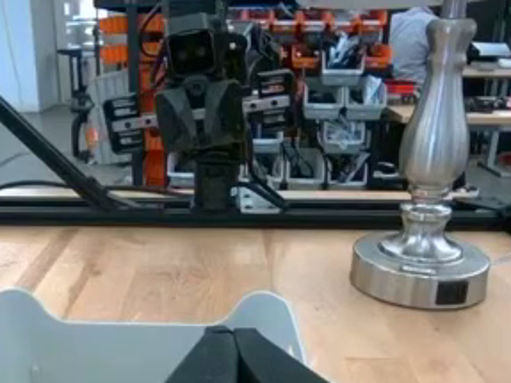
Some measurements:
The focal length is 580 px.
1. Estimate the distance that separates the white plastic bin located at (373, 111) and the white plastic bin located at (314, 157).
30.6 cm
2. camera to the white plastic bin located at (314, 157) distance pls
233.7 cm
